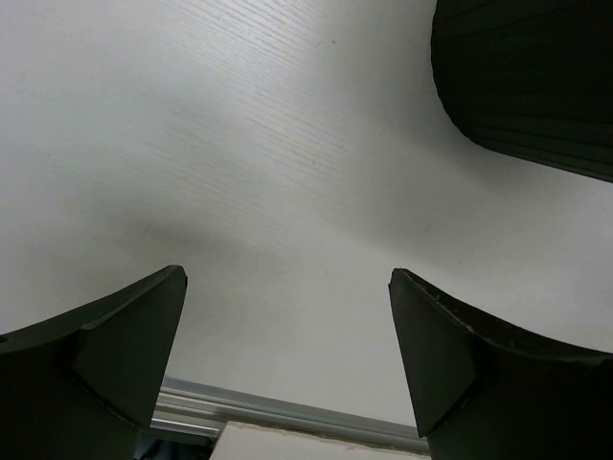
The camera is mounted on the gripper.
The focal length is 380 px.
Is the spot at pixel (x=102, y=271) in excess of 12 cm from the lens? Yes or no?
Yes.
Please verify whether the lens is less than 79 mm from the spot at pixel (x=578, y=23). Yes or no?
No.
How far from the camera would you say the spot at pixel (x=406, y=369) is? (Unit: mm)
126 mm.
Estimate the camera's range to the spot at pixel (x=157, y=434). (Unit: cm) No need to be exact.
32 cm.
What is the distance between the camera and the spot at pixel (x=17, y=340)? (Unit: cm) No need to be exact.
8 cm.
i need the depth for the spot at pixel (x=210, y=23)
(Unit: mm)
239 mm.
